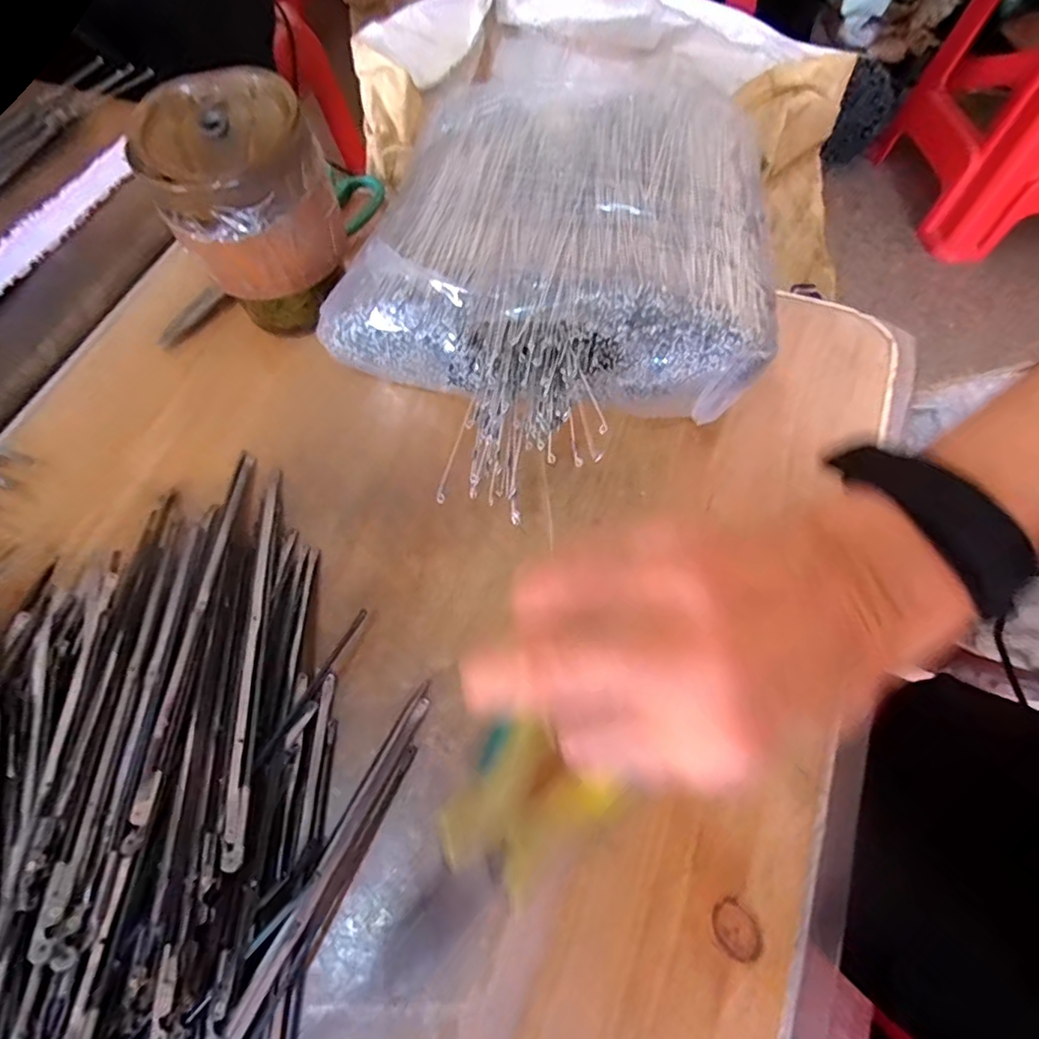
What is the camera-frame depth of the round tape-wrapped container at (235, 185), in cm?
31.8
